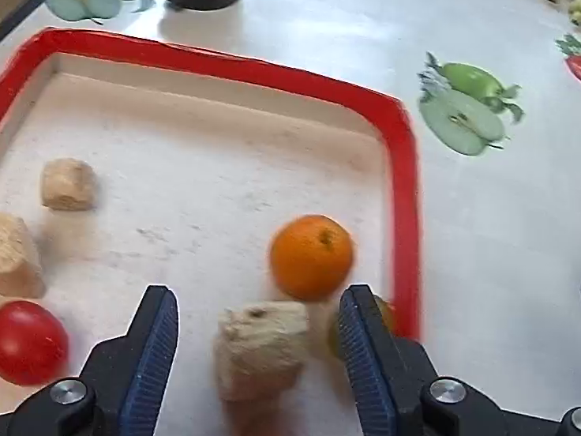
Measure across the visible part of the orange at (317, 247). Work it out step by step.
Real size: about 3.5 cm
Edge pixels: (282, 290), (338, 224)
Size in pixels = sqrt((338 - 282)^2 + (290 - 224)^2) = 87 px
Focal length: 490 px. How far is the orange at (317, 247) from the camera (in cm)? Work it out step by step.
Depth = focal length * real size / size in pixels = 490 * 3.5 / 87 = 19.7 cm
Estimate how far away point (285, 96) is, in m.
0.254
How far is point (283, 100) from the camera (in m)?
0.256
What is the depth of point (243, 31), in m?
0.318
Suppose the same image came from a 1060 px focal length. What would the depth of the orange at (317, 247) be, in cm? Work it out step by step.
Depth = focal length * real size / size in pixels = 1060 * 3.5 / 87 = 42.6 cm
